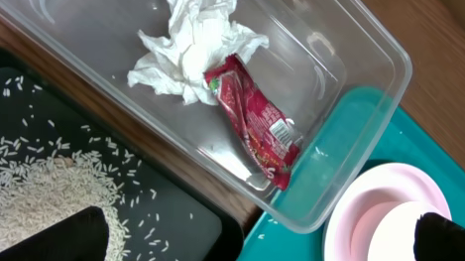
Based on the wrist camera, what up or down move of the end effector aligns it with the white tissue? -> Offset is 0.6cm up.
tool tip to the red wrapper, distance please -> It's 22.4cm.
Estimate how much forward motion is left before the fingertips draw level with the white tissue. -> 20.4cm forward.
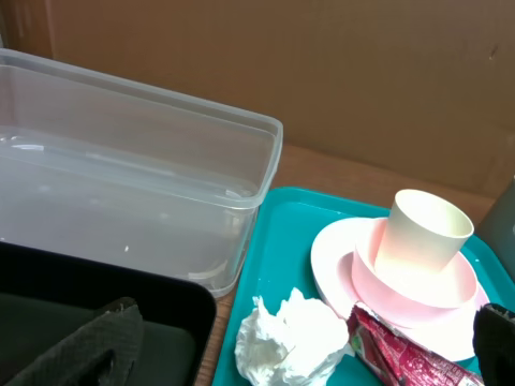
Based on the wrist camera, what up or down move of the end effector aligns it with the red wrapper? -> Offset is 14.2cm down.
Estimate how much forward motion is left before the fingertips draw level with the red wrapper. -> 9.5cm forward.
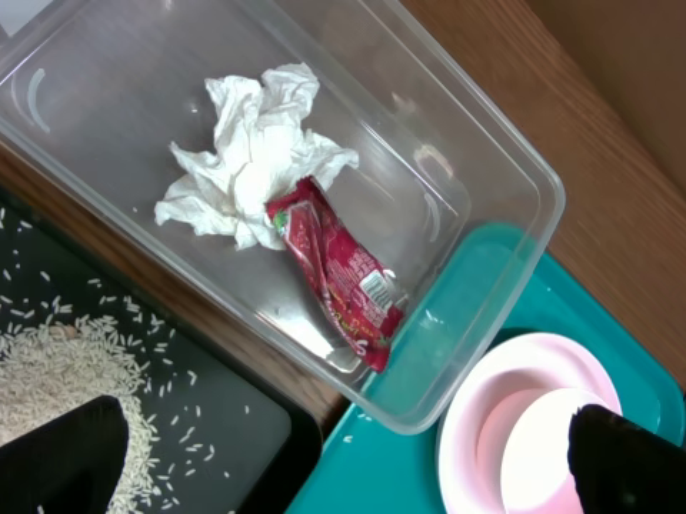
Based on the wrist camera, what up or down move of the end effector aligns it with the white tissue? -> Offset is 0.6cm up.
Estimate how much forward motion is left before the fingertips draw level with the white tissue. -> 20.4cm forward.
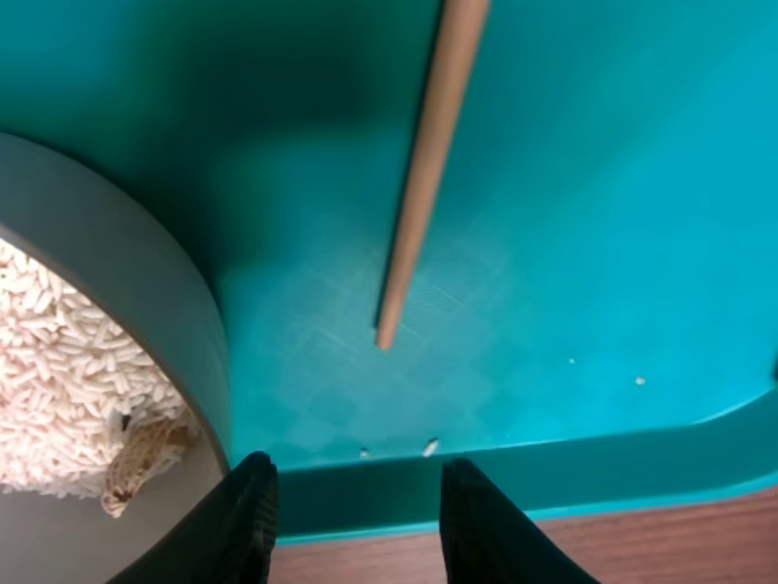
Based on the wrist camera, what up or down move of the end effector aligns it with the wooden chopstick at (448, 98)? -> Offset is 6.2cm up.
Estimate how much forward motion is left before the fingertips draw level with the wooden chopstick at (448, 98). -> 3.4cm forward.
